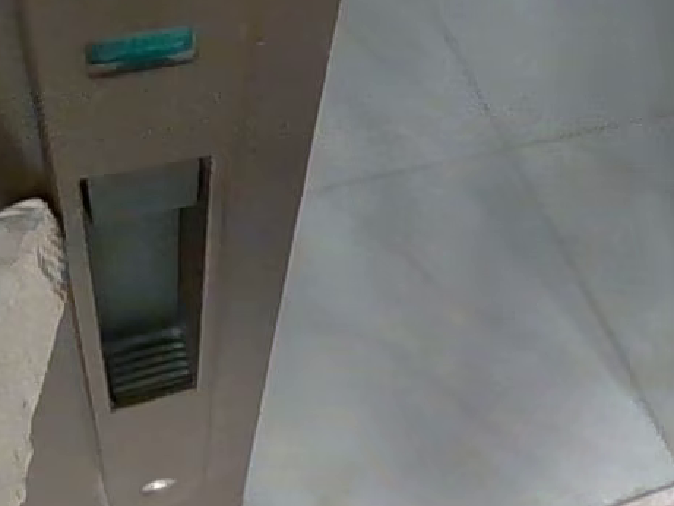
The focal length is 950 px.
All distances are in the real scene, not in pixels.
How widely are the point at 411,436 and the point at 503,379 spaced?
170mm

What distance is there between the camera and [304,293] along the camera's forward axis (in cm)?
143.1

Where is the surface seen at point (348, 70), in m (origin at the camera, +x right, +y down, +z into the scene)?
(0.020, -0.311, 1.645)

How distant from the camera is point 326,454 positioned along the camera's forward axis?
1.32m

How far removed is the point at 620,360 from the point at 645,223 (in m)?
0.26

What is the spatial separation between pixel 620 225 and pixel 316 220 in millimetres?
505

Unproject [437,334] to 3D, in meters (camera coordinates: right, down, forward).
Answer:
(0.151, 0.123, 1.429)

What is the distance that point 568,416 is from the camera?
1393 millimetres

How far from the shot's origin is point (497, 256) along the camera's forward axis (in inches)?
59.42

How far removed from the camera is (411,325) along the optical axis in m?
1.43

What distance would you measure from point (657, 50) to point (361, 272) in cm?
75.7

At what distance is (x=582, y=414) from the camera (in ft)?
4.58

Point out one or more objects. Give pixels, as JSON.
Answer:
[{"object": "recessed handle plate", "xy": [141, 224]}]

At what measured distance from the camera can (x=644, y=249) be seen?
155.1 centimetres

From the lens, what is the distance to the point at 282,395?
1.35m
